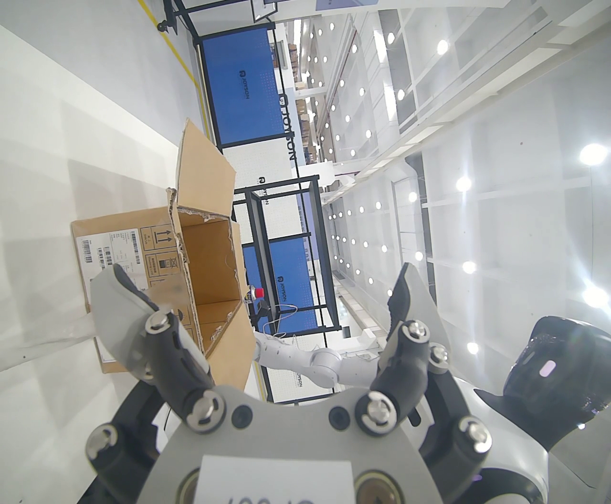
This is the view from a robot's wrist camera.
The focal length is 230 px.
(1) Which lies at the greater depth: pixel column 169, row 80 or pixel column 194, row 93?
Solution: Pixel column 194, row 93.
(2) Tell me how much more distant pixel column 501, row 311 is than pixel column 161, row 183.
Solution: Roughly 3.27 m.
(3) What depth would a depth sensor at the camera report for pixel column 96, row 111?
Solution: Roughly 0.38 m.
